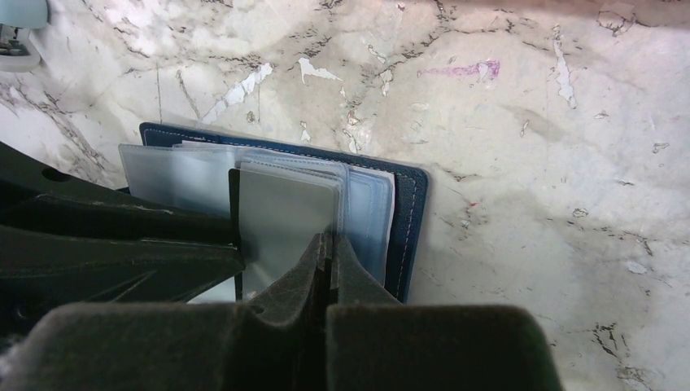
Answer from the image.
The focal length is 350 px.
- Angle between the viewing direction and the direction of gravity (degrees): 34
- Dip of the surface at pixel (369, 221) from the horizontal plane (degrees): 2
